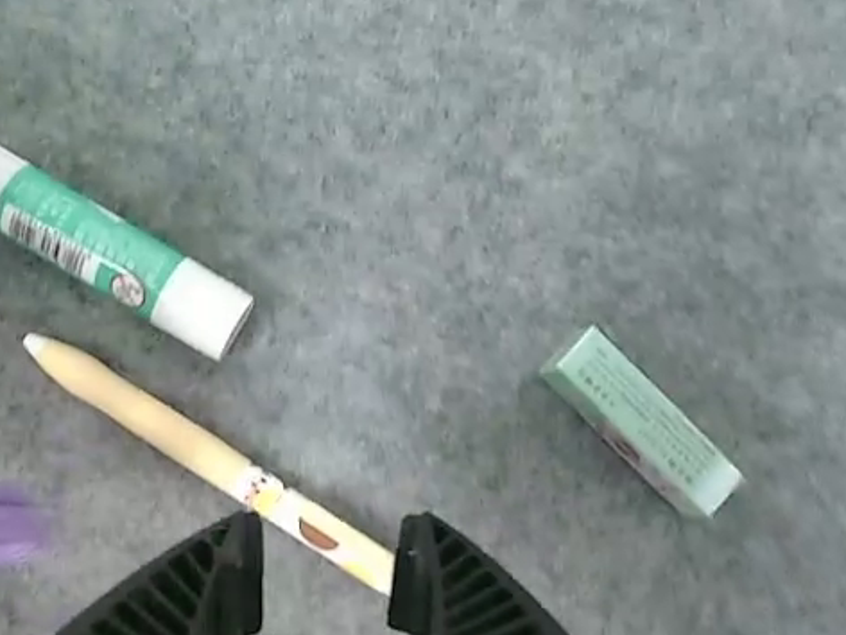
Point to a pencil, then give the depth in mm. (198, 452), 222 mm
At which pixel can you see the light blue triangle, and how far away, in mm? not visible
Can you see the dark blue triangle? no
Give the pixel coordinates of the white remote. no white remote visible
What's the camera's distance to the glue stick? 214 mm
